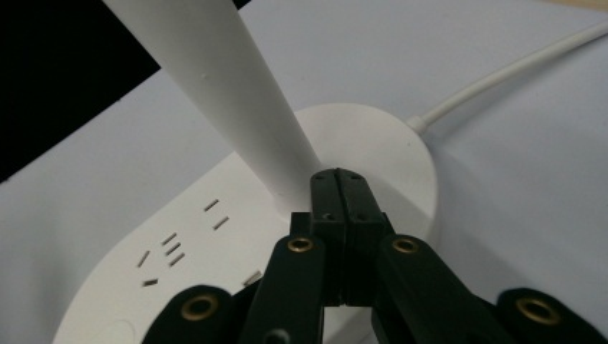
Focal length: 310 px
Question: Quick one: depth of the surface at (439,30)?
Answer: The surface at (439,30) has a depth from the camera of 19.8 cm.

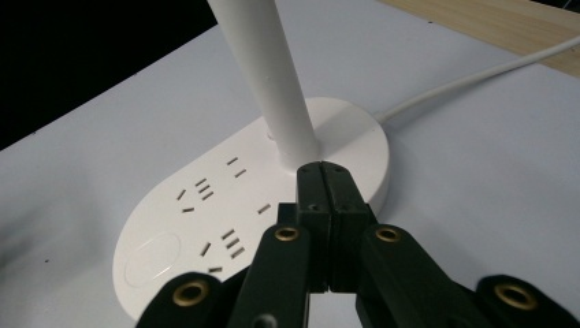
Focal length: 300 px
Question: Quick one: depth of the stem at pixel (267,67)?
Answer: The stem at pixel (267,67) has a depth from the camera of 11.8 cm.

